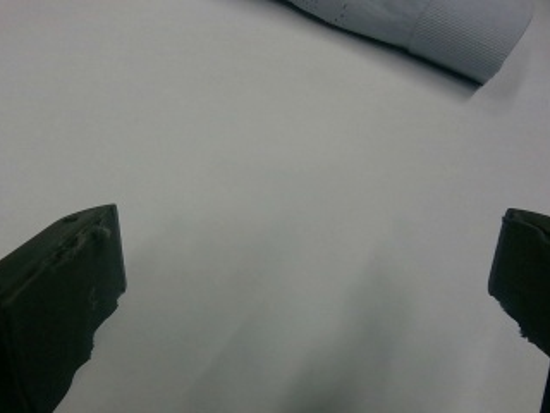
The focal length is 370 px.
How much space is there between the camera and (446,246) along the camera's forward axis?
16.8 cm

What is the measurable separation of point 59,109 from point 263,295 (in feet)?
0.50

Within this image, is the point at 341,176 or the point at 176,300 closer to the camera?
the point at 176,300

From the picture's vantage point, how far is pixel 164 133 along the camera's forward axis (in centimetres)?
19.6

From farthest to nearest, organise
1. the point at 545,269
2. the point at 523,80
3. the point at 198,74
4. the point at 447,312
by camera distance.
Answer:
the point at 523,80, the point at 198,74, the point at 447,312, the point at 545,269

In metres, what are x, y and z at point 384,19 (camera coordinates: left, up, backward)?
(-0.071, 0.121, -0.241)

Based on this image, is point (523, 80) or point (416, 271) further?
point (523, 80)

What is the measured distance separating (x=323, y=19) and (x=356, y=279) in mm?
192

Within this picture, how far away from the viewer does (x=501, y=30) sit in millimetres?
220

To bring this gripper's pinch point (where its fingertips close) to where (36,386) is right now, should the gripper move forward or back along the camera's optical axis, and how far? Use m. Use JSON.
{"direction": "back", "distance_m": 0.054}

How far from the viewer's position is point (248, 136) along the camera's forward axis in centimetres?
19.9

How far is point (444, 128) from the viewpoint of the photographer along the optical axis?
8.47 inches

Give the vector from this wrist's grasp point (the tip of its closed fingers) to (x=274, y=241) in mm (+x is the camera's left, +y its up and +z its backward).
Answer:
(9, -8, -50)

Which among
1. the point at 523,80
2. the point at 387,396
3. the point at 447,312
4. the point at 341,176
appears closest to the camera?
the point at 387,396

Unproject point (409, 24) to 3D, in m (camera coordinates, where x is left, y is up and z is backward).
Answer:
(-0.085, 0.115, -0.236)

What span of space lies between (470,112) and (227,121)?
0.15 metres

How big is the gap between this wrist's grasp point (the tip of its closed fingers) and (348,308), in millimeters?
52

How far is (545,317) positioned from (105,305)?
0.09 meters

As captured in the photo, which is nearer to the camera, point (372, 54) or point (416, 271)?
point (416, 271)

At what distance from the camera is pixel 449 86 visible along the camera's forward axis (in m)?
0.24

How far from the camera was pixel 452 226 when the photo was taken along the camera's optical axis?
6.91 inches

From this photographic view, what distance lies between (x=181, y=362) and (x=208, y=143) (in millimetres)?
108

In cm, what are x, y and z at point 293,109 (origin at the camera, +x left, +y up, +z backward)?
(-1.0, 5.6, -21.4)

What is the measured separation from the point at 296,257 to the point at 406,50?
7.06 inches

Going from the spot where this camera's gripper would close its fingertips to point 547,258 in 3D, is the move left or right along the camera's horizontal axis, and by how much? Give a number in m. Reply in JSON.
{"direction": "right", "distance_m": 0.045}

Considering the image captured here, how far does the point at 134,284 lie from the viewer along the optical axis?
0.15 m

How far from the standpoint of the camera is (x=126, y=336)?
0.443 feet
